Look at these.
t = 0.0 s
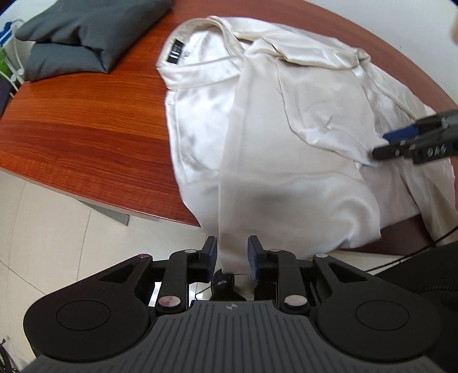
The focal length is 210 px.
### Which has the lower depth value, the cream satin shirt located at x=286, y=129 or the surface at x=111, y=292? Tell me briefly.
The surface at x=111, y=292.

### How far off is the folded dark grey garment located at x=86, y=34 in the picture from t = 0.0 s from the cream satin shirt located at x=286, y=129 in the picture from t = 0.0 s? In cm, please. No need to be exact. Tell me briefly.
About 31 cm.

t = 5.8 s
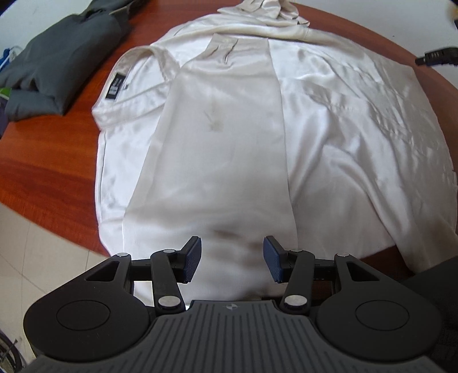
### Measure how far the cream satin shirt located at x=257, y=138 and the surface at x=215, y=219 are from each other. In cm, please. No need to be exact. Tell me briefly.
11 cm

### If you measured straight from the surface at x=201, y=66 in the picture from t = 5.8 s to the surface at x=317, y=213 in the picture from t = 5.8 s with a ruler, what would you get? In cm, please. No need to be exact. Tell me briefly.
Close to 27 cm.

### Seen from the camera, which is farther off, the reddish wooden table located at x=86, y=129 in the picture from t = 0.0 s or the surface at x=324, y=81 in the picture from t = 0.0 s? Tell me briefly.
The farther one is the surface at x=324, y=81 in the picture from t = 0.0 s.

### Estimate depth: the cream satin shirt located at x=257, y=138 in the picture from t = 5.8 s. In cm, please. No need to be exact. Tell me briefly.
Close to 26 cm.

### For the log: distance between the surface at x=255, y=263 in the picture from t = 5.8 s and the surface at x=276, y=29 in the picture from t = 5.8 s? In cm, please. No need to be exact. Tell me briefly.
It's about 41 cm.

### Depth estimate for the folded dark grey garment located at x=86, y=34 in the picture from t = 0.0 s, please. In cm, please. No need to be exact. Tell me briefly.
The depth is 18 cm.

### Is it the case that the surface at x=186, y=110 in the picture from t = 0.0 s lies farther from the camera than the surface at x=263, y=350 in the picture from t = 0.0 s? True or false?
True

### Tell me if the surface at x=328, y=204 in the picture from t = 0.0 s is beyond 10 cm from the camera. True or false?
True

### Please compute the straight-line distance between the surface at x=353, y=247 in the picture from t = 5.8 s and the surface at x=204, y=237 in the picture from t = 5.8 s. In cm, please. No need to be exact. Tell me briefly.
Roughly 17 cm.

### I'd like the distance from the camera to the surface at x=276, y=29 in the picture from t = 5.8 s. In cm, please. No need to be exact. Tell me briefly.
I'd estimate 33 cm.

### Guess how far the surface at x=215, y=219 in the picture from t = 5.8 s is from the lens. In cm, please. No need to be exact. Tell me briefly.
Looks like 22 cm.

